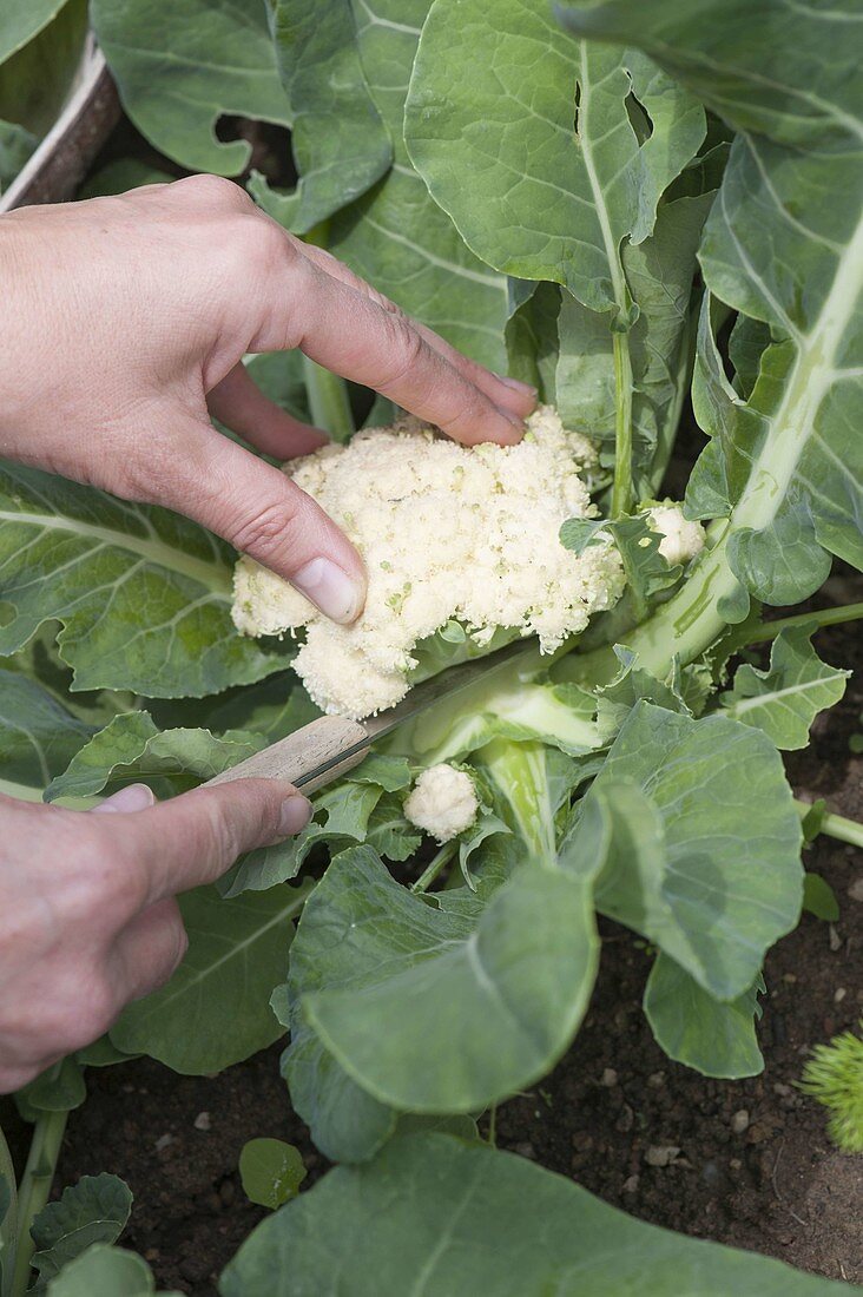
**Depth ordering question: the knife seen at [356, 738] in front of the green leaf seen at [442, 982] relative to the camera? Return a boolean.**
false

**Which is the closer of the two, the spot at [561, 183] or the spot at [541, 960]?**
the spot at [541, 960]

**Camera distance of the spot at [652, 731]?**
19.3 inches

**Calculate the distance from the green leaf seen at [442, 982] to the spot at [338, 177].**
11.2 inches

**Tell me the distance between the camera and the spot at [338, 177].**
22.5 inches

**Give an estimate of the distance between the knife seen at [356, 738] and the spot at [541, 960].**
6.0 inches

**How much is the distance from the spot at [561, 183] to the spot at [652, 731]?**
6.6 inches

